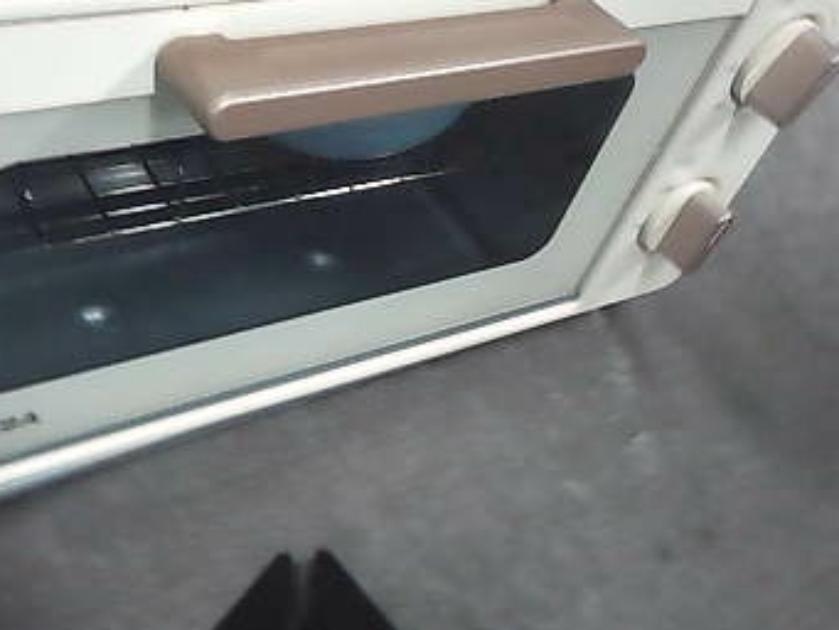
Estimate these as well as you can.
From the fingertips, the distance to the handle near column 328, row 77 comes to 0.160 m.
